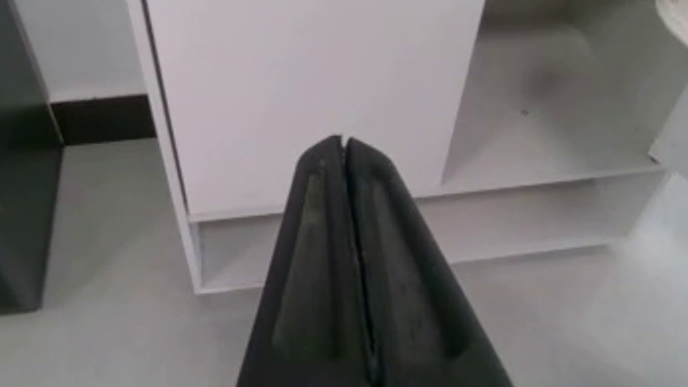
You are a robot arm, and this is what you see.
depth of pixel <451, 158> (m) ... 0.73
depth to pixel <44, 362> (m) ... 0.69
pixel <615, 248> distance from viewpoint (m) ... 0.85
Euclidean pixel <451, 158>–pixel <389, 116> (m) ... 0.14
greater camera distance (pixel <521, 178>, pixel <389, 116>) ... pixel <521, 178>
pixel <60, 350> behind pixel <210, 32> (depth) (m) ... 0.20
